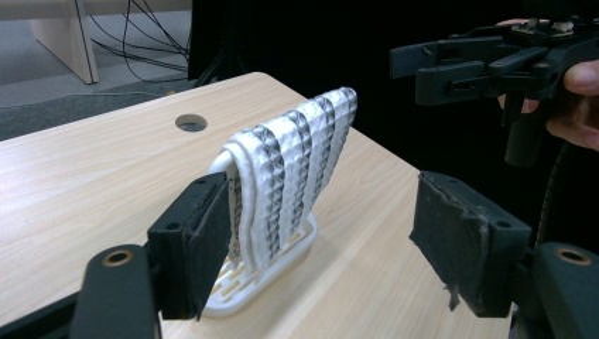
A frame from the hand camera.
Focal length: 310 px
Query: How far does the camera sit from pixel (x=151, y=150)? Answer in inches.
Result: 16.8 in
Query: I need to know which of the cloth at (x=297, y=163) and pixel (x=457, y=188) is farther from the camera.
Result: The cloth at (x=297, y=163)
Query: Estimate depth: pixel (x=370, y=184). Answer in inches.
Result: 19.5 in
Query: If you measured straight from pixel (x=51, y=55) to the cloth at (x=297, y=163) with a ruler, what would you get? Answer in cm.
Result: 195.9 cm
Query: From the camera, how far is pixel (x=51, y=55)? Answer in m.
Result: 1.576 m
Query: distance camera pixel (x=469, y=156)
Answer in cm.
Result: 98.5 cm
